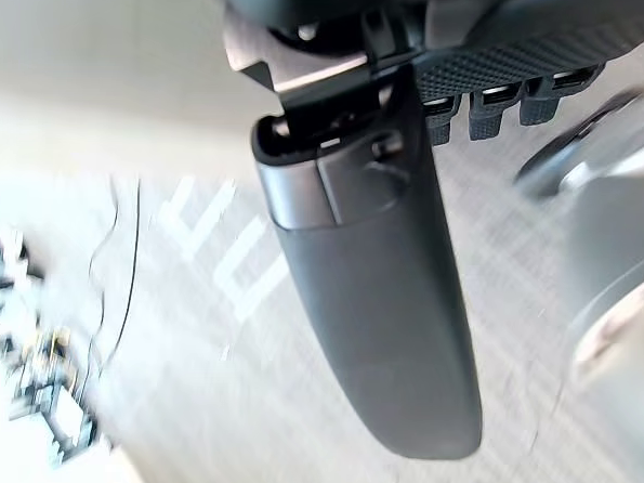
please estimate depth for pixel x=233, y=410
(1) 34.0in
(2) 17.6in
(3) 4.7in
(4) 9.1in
1

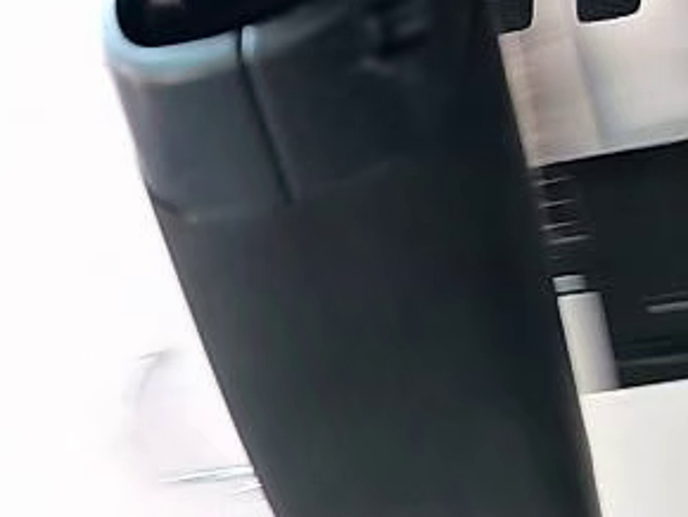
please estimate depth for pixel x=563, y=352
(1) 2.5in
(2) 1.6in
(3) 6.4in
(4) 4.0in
1

